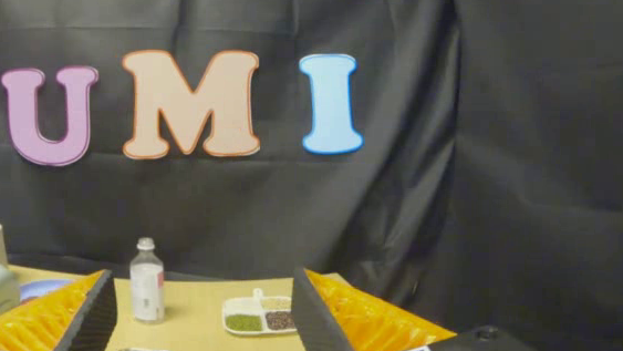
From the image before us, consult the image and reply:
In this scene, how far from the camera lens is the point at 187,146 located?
83.8cm

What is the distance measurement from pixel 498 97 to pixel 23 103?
49.52 inches

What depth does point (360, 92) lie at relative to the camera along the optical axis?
92.9 cm

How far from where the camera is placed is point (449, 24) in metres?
0.965

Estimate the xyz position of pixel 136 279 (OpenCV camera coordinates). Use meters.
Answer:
(-0.279, 0.210, 0.536)

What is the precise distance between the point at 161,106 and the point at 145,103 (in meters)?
0.041

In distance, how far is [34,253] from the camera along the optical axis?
2.563ft

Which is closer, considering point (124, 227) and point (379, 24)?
point (124, 227)

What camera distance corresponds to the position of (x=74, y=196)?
0.791m

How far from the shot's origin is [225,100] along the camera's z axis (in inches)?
33.46

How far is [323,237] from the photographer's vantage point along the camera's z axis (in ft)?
3.008

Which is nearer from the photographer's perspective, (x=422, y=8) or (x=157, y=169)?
(x=157, y=169)

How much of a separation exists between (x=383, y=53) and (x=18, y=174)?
1.076 metres

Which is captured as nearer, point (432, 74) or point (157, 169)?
point (157, 169)

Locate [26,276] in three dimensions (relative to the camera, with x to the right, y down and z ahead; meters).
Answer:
(-0.631, 0.302, 0.622)

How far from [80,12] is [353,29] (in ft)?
2.502

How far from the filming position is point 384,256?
37.75 inches

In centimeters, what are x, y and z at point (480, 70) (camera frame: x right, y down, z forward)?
(48.9, -30.5, 89.4)

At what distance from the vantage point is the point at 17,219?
0.747m

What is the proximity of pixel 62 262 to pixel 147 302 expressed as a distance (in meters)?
0.485

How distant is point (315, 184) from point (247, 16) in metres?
0.531
